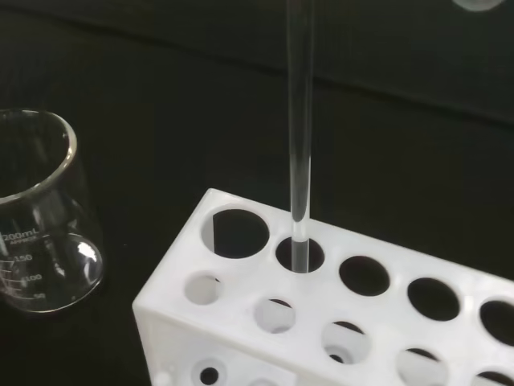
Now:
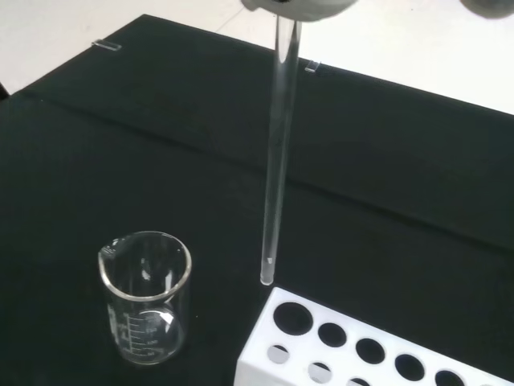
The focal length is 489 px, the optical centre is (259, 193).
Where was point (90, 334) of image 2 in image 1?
out of view
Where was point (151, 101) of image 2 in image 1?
out of view
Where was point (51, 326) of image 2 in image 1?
out of view
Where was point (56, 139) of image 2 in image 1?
out of view
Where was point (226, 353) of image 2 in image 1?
hidden
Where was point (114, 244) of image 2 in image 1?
out of view
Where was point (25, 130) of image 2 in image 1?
out of view
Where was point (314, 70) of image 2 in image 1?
out of view
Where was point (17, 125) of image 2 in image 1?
out of view
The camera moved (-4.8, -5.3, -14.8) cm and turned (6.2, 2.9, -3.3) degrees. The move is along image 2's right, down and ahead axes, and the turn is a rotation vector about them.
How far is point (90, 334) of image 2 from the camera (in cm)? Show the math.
In image 1: out of view, so can't triangulate
Depth ≈ 42.8 cm
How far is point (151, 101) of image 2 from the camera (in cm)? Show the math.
In image 1: out of view, so can't triangulate
Depth ≈ 71.0 cm
